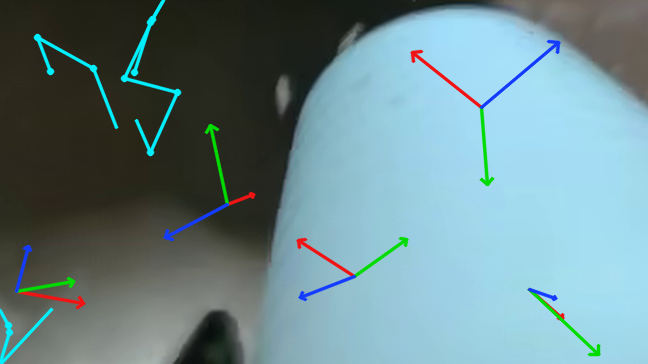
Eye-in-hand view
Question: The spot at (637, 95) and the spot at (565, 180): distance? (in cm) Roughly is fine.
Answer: 11 centimeters

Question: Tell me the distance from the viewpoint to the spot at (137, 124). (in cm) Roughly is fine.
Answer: 12 centimeters

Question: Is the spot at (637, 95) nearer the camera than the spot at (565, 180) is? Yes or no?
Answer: no

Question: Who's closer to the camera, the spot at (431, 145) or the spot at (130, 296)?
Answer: the spot at (431, 145)

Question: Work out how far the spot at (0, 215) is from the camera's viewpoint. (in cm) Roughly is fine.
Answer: 11 centimeters

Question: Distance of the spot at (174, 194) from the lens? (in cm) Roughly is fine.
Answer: 12 centimeters

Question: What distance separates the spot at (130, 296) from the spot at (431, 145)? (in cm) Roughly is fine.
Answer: 7 centimeters

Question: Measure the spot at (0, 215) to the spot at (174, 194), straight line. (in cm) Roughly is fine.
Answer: 3 centimeters

